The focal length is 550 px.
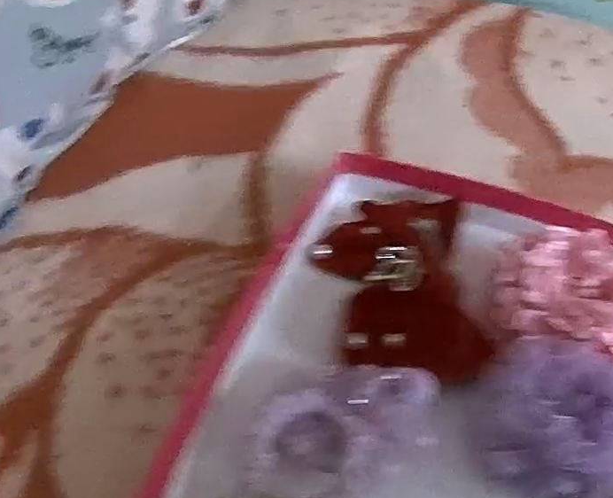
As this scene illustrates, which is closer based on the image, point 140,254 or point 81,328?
point 81,328

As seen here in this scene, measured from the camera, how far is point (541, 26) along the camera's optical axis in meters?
0.430

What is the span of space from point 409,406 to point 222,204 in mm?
181

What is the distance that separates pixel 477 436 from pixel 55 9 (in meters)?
0.341

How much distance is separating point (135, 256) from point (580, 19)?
1.427 ft

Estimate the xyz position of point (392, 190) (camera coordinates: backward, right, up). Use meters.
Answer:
(-0.324, 0.050, 0.035)

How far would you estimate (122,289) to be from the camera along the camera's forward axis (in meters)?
0.277

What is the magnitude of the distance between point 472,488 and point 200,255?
18.4 cm

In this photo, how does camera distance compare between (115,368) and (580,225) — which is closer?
(115,368)

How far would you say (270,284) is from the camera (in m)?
0.258

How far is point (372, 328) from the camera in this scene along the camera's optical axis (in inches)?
9.53

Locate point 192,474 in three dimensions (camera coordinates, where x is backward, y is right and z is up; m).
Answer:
(-0.192, -0.046, -0.081)

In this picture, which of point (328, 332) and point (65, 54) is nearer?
point (328, 332)

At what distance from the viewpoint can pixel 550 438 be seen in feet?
0.600

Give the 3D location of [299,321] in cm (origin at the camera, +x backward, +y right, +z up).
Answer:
(-26.0, -0.3, -3.4)

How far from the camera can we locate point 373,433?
0.189 meters

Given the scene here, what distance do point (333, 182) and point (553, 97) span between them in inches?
8.62

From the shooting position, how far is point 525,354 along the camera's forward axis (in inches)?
8.20

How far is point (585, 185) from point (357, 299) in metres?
0.204

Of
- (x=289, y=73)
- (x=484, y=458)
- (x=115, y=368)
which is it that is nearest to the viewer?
(x=484, y=458)

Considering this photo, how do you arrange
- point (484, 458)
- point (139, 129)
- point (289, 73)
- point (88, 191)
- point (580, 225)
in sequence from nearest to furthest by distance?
point (484, 458), point (580, 225), point (88, 191), point (139, 129), point (289, 73)

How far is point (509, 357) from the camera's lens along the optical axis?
21.0 cm

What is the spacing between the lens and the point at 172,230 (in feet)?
1.022
